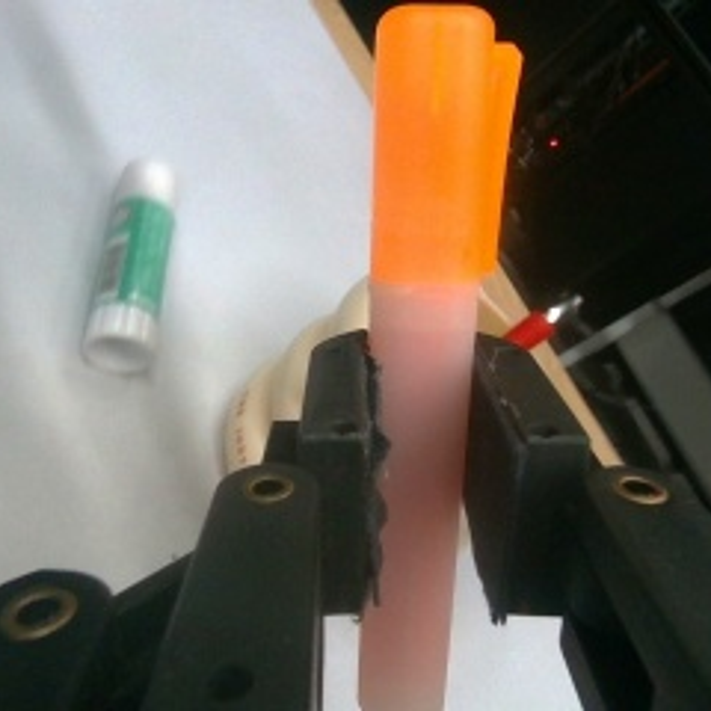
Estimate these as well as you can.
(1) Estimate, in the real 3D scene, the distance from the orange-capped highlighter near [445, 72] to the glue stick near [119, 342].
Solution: 0.18 m
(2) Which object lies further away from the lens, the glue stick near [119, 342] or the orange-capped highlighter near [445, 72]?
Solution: the glue stick
